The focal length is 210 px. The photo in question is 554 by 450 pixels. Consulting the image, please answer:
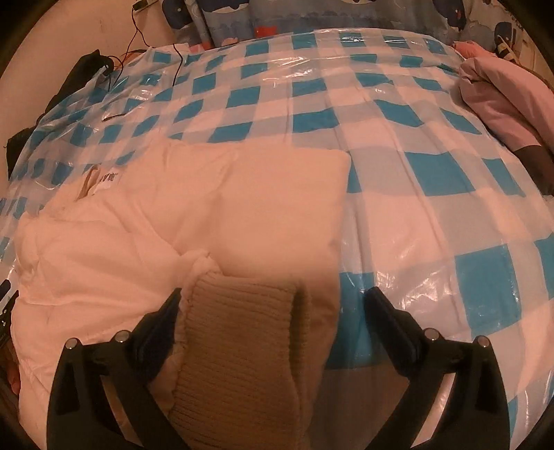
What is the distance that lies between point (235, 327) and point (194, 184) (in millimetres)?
116

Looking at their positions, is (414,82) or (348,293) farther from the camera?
(414,82)

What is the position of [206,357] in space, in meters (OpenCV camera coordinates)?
(-0.033, 0.057, 0.082)

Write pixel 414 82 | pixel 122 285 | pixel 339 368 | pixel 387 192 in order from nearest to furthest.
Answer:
pixel 339 368 → pixel 122 285 → pixel 387 192 → pixel 414 82

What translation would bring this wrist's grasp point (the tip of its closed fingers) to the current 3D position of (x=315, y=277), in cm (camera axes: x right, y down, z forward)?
(1.8, -1.3, -2.2)

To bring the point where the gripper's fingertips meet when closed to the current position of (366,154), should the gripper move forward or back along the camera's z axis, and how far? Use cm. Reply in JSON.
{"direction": "forward", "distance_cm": 4.4}

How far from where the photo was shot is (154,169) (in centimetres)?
18.0

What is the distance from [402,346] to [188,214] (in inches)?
5.84

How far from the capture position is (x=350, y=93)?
0.821 ft

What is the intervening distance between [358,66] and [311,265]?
38.8cm

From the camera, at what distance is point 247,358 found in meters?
0.081

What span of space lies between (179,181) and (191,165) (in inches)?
0.78

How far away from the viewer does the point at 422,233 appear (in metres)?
0.120

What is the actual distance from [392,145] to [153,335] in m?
0.230

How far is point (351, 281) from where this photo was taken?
11.5 cm

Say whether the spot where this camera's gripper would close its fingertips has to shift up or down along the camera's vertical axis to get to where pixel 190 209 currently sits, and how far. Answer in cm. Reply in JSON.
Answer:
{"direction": "up", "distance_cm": 5.3}

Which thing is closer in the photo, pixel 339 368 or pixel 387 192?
pixel 339 368

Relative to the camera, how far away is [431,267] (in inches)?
4.17

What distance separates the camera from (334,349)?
98 mm

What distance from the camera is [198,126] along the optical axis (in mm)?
288

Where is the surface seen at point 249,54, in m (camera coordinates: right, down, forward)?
(-0.067, -0.413, 0.366)

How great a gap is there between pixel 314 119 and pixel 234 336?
24.2 centimetres

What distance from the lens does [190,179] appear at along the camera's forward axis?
0.162m

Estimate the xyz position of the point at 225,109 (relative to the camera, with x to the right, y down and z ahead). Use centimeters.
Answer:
(-8.7, -20.3, 30.4)

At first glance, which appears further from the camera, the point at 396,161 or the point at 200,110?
the point at 200,110

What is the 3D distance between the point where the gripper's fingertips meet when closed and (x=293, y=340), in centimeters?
4.2

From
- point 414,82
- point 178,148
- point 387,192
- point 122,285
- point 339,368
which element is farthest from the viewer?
point 414,82
